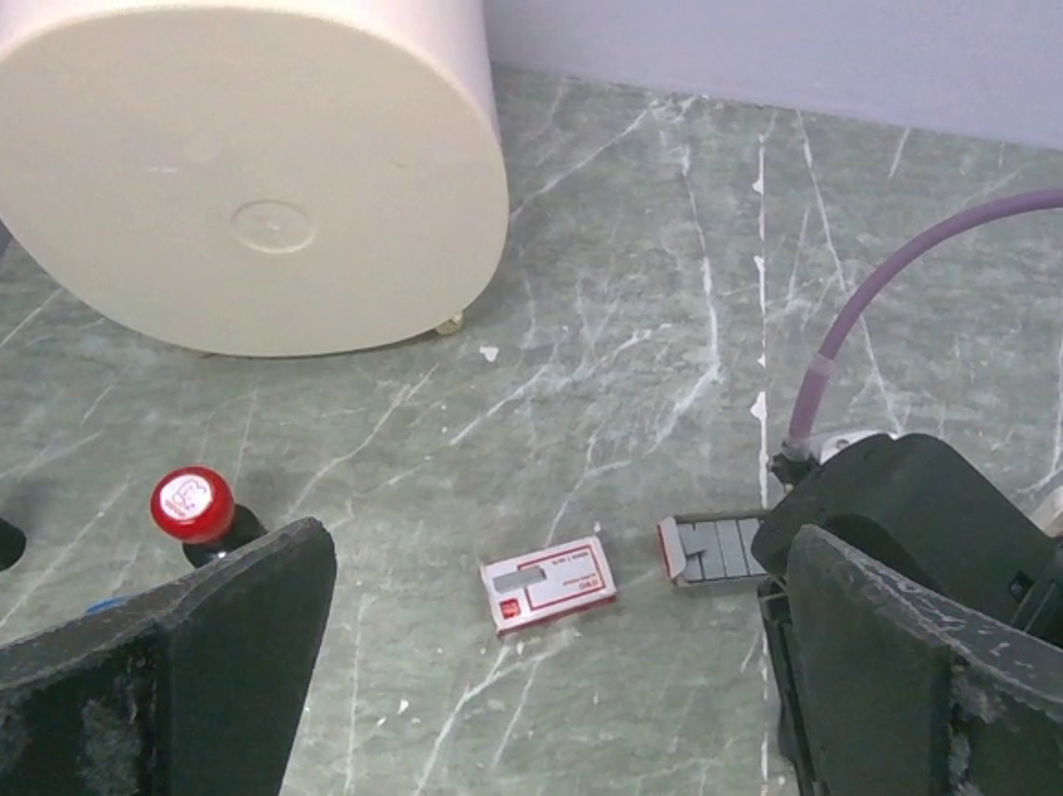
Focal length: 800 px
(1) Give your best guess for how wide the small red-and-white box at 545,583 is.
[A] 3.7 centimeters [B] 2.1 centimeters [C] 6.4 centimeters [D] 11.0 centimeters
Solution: A
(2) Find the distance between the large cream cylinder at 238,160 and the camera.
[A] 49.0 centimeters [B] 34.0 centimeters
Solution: B
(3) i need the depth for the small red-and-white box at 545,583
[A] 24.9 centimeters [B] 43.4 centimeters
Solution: B
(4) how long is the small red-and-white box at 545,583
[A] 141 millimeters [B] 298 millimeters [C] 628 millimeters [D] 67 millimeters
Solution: D
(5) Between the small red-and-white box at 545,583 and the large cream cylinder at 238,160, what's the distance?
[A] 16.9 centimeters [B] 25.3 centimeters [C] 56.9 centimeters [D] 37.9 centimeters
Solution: B
